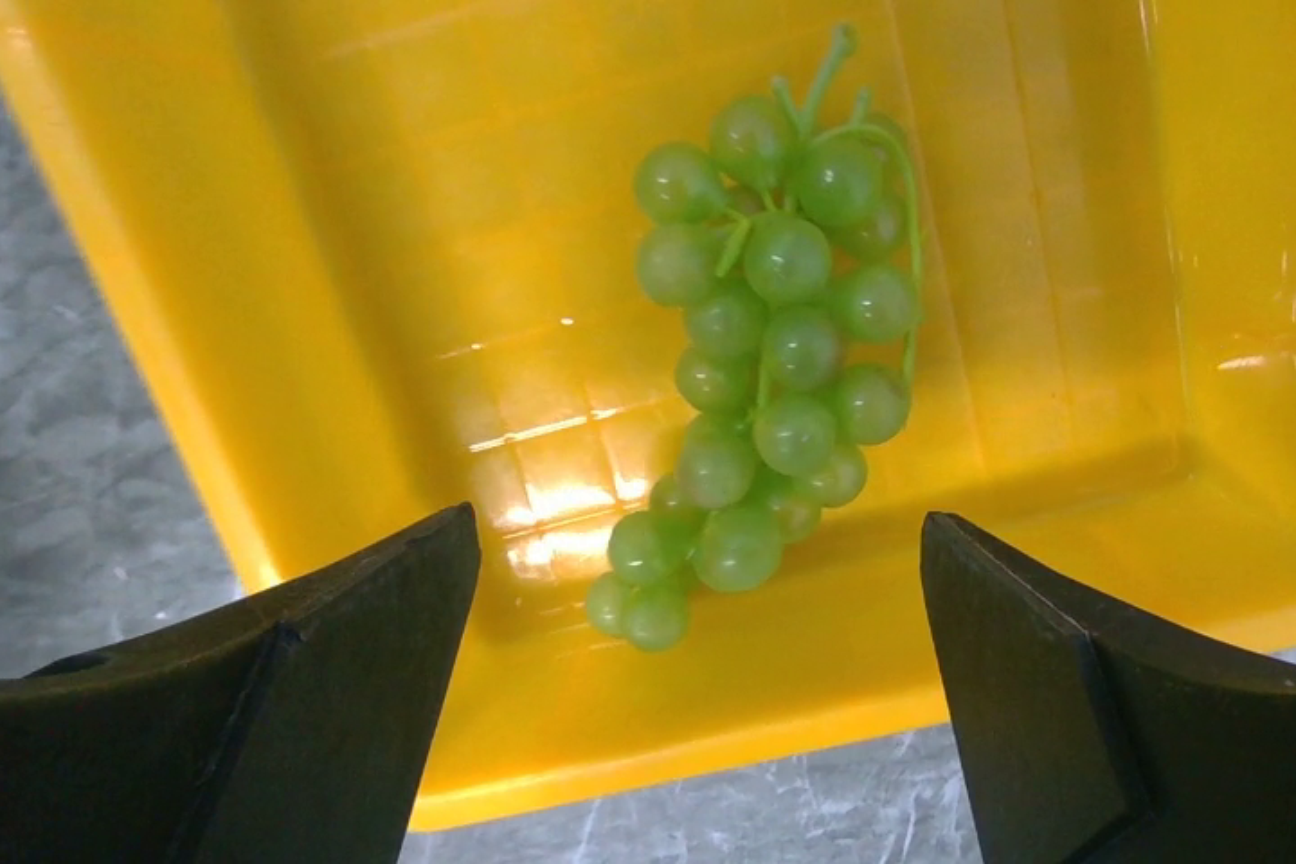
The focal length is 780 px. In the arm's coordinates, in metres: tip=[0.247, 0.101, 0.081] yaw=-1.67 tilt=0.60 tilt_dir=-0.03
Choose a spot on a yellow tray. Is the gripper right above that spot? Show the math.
Yellow tray: at (337, 166)
Going straight down, the gripper lands at: (712, 476)
Gap right in the image ~ -0.101 m
Gap up in the image ~ 0.069 m
Image right, in the arm's axes = (cos(yaw), sin(yaw)) = (cos(-1.67), sin(-1.67)) = (-0.099, -0.995)
Image up, in the arm's axes = (-sin(yaw), cos(yaw)) = (0.995, -0.099)
Move = gap right * image right + gap up * image up = -0.101 * (-0.099, -0.995) + 0.069 * (0.995, -0.099) = (0.079, 0.094) m
New position = tip + move = (0.247, 0.101) + (0.079, 0.094) = (0.326, 0.195) m
Length of the move = sqrt(0.079**2 + 0.094**2) = 0.123 m
Lined up (within 0.02 m)? 0.123 >= 0.02, so no
